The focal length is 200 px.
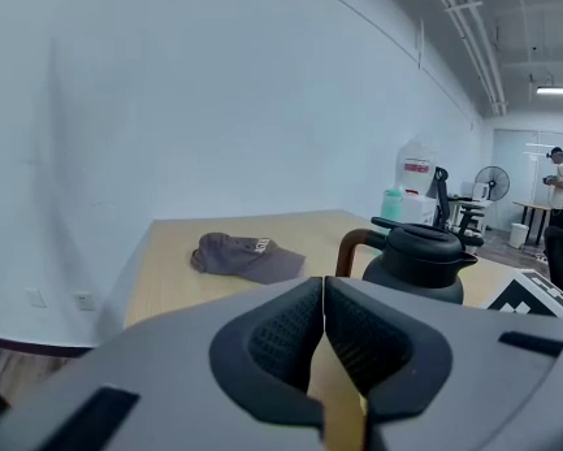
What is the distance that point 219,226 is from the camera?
2.783 ft

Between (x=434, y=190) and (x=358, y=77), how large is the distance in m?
1.697

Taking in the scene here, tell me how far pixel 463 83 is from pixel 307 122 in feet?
10.710

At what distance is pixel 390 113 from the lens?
121.9 cm

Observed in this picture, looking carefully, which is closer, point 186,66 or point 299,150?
point 186,66

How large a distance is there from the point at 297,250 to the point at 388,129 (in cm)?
126.5

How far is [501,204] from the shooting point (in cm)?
255.4

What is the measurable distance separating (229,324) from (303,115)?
107.2 centimetres

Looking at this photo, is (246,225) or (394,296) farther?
(246,225)

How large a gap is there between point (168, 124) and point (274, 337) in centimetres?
90.5

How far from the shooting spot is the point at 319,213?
111.1 cm

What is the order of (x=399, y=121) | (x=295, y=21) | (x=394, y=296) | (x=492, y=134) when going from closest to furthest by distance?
(x=394, y=296) < (x=295, y=21) < (x=399, y=121) < (x=492, y=134)

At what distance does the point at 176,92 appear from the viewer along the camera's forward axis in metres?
0.679

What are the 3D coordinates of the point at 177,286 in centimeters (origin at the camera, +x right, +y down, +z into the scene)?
(-24.9, 15.1, 47.2)

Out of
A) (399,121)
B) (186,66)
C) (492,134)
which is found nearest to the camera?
(186,66)

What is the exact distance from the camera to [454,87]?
1640mm

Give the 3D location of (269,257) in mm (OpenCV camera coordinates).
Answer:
(-30, 83, 516)

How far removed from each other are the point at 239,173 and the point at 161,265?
1.749 feet

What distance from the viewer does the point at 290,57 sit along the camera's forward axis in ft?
2.608

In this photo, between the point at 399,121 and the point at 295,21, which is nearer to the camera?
the point at 295,21

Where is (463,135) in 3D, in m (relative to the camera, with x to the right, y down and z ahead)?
(2.868, -1.318, 2.072)

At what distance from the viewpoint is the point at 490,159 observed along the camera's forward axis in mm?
2645

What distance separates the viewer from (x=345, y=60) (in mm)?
912
